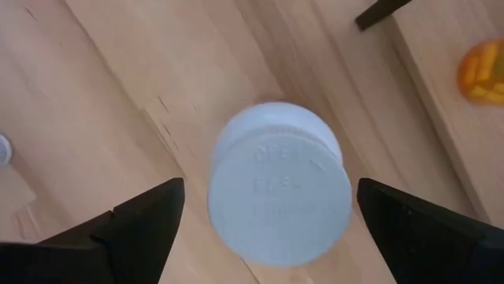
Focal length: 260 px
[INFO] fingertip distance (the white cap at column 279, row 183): 0.025 m
